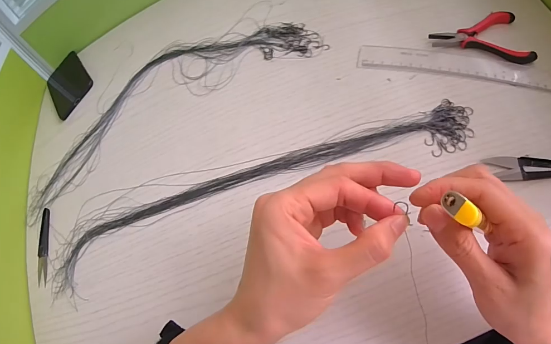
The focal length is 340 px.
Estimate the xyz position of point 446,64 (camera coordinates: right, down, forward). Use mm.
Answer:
(168, -117, 311)

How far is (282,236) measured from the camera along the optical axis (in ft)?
0.582

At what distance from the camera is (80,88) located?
0.478 meters

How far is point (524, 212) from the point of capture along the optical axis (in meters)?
0.148

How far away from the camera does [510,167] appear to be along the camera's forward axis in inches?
9.84

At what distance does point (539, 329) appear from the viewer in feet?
0.464

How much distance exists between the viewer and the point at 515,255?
5.66 inches

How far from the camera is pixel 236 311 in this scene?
0.184 m

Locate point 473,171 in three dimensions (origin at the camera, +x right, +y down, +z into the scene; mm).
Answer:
(114, -3, 176)

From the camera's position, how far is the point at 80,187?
0.400 meters

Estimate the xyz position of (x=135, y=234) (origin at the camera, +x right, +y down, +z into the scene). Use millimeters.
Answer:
(-153, 59, 341)

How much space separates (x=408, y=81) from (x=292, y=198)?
208mm

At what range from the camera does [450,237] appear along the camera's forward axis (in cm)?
16.0
